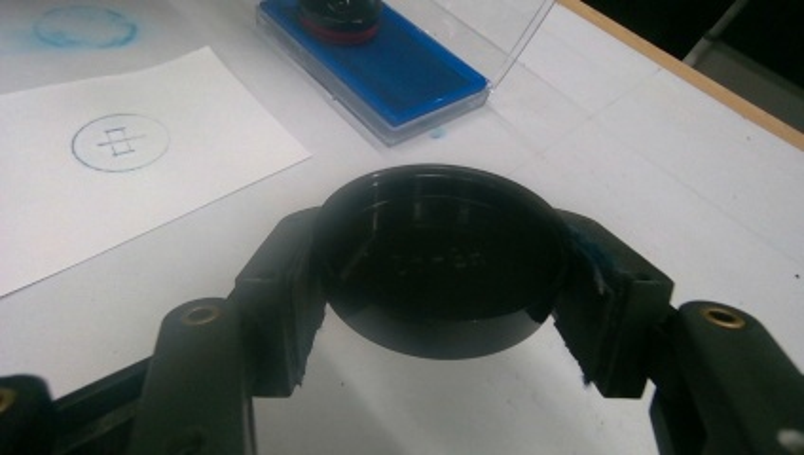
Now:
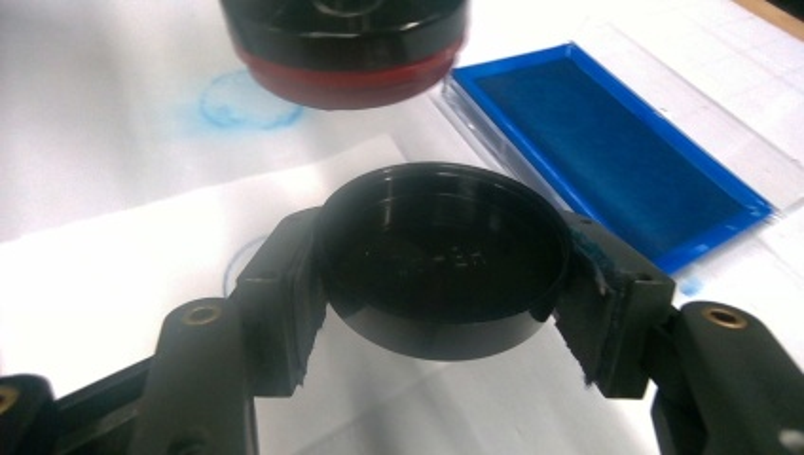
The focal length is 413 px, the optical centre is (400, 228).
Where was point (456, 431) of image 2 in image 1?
[261, 215]
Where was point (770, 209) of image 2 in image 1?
[486, 81]
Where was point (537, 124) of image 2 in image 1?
[328, 36]
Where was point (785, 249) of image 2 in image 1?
[506, 112]
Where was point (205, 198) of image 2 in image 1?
[48, 93]
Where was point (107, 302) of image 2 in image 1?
out of view
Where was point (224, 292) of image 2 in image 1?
[73, 150]
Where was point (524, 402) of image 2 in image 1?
[312, 198]
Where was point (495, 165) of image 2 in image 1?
[300, 69]
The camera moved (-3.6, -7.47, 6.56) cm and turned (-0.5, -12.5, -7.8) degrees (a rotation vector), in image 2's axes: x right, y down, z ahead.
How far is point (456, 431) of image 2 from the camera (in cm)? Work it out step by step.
In image 1: (261, 215)
Lens distortion: small
With the camera's turn undone = (261, 215) rotated by (0.5, 12.5, 7.8) degrees = (359, 200)
Shift in y = 200 - 431 = -231 px
Pixels from centre = 200 - 228 = -28 px
Depth = (focal length × move down - pixels from centre × move ahead) / shift = (413 × (-7.47) - (-28) × 6.56) / (-231) = (-3085.11 - (-183.68)) / (-231) = -2901.43 / (-231) = 12.6 cm
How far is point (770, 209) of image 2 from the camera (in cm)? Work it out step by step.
In image 1: (486, 81)
Lens distortion: small
With the camera's turn undone = (486, 81) rotated by (0.5, 12.5, 7.8) degrees = (608, 86)
Shift in x = 608 - 770 = -162 px
Pixels from centre = 608 - 400 = 208 px
Depth = (focal length × move right - pixels from centre × move ahead) / shift = (413 × (-3.6) - 208 × 6.56) / (-162) = (-1486.8 - 1364.48) / (-162) = -2851.28 / (-162) = 17.6 cm
